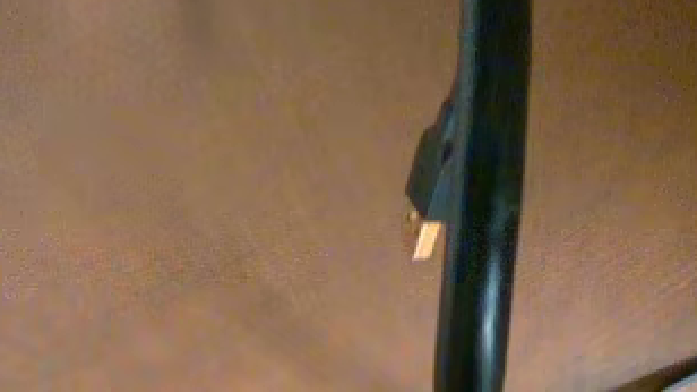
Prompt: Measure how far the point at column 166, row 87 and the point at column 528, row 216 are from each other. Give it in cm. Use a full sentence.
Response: Between the point at column 166, row 87 and the point at column 528, row 216, the distance is 17.7 cm.

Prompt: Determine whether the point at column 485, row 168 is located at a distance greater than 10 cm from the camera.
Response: no

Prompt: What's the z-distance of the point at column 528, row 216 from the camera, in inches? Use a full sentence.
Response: The point at column 528, row 216 lies at roughly 13.1 in from the camera.

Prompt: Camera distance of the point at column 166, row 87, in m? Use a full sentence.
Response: The z-distance from the camera to the point at column 166, row 87 is 0.357 m.

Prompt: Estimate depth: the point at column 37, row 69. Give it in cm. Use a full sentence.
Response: Seen from the camera, the point at column 37, row 69 lies at a depth of 36.3 cm.

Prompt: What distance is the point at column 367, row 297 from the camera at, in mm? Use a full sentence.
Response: The estimated depth of the point at column 367, row 297 from the camera is 334 mm.

